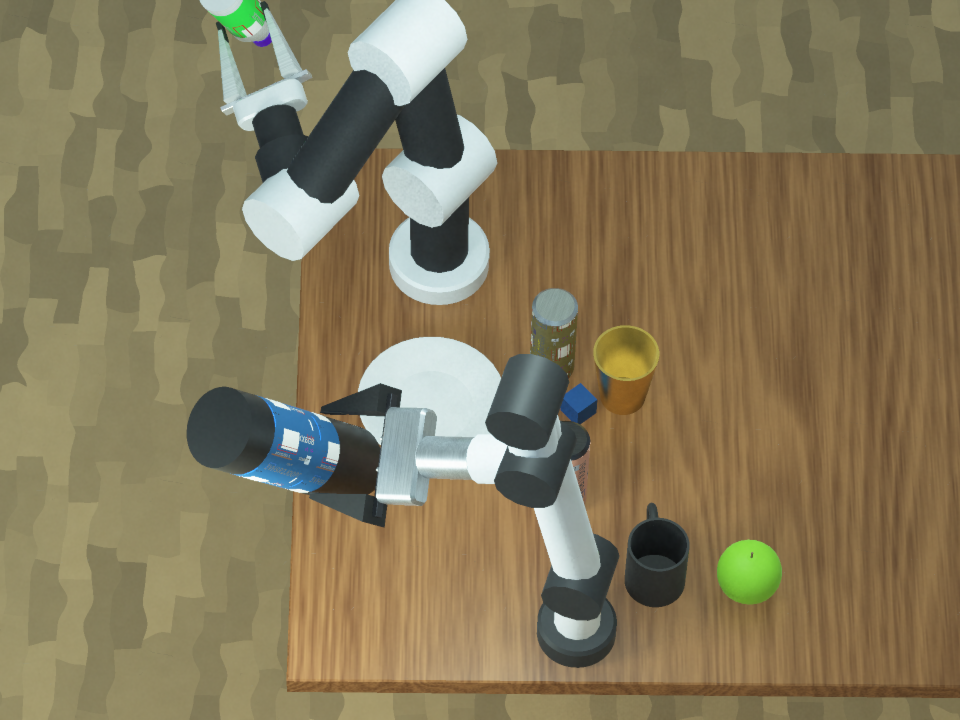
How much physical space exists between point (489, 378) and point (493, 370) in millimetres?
11

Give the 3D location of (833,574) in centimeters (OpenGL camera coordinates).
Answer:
(40.5, -24.6, -428.0)

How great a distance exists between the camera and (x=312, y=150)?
423.2 centimetres

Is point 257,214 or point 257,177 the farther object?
point 257,177

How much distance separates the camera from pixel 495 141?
5433mm

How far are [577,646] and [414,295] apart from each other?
0.520 meters

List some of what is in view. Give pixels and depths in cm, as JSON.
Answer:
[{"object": "bottle", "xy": [281, 444], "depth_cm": 397.6}, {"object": "can", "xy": [555, 327], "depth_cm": 430.5}]

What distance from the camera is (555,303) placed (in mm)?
4315

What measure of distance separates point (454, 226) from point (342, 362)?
21.2 centimetres

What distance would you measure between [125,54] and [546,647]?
1.634 m

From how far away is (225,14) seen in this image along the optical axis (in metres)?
4.328

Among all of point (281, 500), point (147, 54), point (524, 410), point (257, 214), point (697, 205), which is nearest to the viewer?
point (524, 410)

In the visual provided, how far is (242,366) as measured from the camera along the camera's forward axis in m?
5.218

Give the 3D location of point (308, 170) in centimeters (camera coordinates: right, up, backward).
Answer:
(-19.4, 21.5, -423.7)

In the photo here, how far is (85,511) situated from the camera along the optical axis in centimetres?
508.9

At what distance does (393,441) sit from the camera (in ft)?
13.124

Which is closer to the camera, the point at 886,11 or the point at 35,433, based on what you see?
the point at 35,433

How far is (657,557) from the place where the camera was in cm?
428.4
